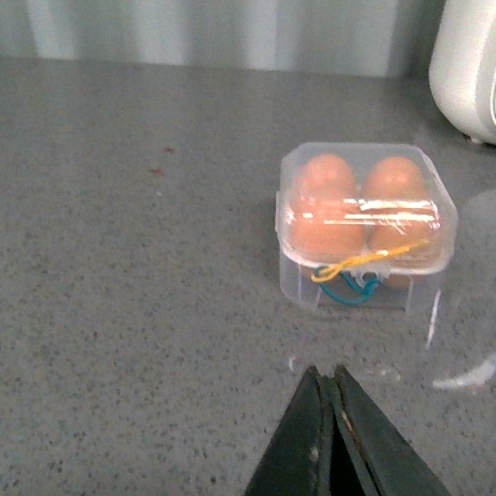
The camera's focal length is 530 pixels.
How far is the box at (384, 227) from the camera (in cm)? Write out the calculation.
Actual size ≈ 10.3 cm
Edge pixels: (274, 224), (456, 229)
Apparent size = sqrt((456 - 274)^2 + (229 - 224)^2) = 182 px
Distance from the camera = focal length * actual size / apparent size = 530 * 10.3 / 182 = 30.0 cm
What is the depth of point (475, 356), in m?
0.284
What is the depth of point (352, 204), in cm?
29.5
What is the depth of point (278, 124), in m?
0.558
